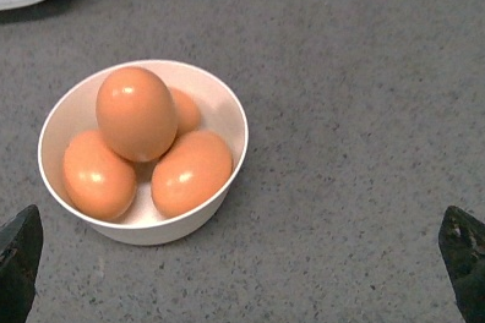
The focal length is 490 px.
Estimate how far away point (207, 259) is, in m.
0.273
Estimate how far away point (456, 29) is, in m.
0.390
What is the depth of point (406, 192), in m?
0.294
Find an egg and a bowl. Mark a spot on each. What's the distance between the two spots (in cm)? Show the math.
Egg: pixel (195, 170), depth ~ 26.3 cm
Bowl: pixel (140, 226), depth ~ 24.2 cm
Offset in the image plane ~ 3.7 cm
Depth offset = 26.3 - 24.2 = 2.1 cm
Total distance = sqrt(offset in the image plane**2 + depth offset**2) = sqrt(3.7**2 + 2.1**2) = 4.3 cm
